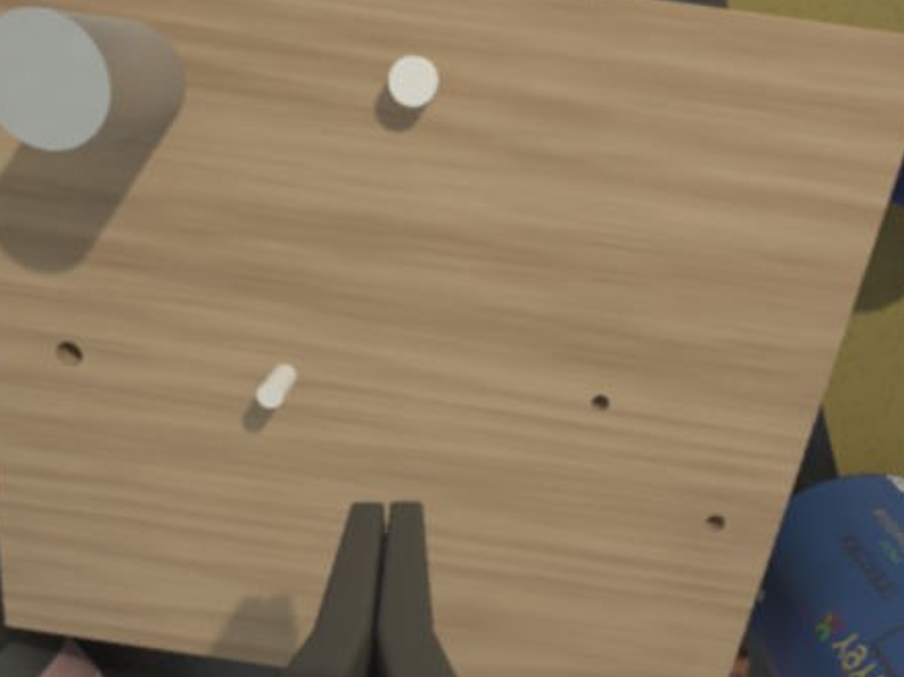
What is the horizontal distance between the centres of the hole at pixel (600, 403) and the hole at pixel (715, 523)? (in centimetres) 4.3 centimetres
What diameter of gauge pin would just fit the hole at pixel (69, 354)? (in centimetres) 0.6 centimetres
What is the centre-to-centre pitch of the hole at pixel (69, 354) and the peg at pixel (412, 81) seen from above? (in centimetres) 10.4 centimetres
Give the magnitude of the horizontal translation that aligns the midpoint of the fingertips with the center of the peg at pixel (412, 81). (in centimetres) 7.3 centimetres
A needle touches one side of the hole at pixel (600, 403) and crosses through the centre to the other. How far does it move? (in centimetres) 0.4 centimetres
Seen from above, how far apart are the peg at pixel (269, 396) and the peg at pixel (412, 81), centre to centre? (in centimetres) 7.3 centimetres
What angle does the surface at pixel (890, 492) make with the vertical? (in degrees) 0 deg
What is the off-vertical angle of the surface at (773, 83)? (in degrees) 90 deg
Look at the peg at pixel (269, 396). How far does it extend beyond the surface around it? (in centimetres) 1.2 centimetres
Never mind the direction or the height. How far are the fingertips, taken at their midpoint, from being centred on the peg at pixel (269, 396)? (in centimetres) 3.4 centimetres
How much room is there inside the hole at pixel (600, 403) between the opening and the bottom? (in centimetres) 0.5 centimetres
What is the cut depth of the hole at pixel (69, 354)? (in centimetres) 0.7 centimetres
